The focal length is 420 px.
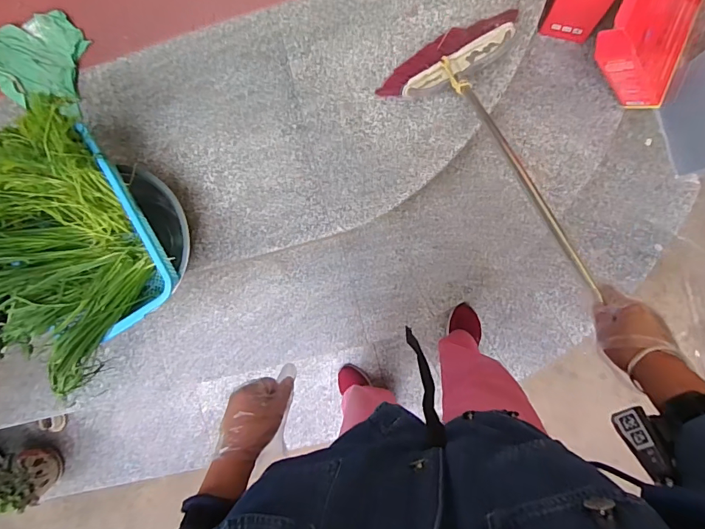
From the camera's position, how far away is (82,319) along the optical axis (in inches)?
36.54

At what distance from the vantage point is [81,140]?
0.882 meters

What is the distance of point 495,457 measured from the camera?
341 mm

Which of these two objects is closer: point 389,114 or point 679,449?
point 679,449

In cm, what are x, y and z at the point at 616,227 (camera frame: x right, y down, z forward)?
(78.0, -10.8, 125.5)

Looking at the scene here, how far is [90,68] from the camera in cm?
114.4

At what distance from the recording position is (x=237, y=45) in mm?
1095

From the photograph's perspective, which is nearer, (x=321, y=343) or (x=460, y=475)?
(x=460, y=475)

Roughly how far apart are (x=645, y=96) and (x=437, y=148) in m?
0.521

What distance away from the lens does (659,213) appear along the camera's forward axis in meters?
1.233

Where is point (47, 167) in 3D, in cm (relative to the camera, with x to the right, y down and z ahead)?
(-66.6, -21.1, 92.4)

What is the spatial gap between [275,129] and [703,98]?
1.057 metres

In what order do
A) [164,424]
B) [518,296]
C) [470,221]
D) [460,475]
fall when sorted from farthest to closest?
[164,424]
[518,296]
[470,221]
[460,475]

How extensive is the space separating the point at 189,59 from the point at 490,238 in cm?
92.3

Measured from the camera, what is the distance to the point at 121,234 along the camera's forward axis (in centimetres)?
100.9

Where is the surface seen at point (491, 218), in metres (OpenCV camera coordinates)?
(0.379, -0.125, 1.160)

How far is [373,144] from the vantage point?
1054mm

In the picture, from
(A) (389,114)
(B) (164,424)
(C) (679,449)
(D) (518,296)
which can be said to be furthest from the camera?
(B) (164,424)

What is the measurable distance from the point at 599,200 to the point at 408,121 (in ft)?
2.131

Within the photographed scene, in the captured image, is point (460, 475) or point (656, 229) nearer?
point (460, 475)

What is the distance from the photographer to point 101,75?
45.14 inches

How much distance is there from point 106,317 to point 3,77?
30.92 inches

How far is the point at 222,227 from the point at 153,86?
41.6 centimetres
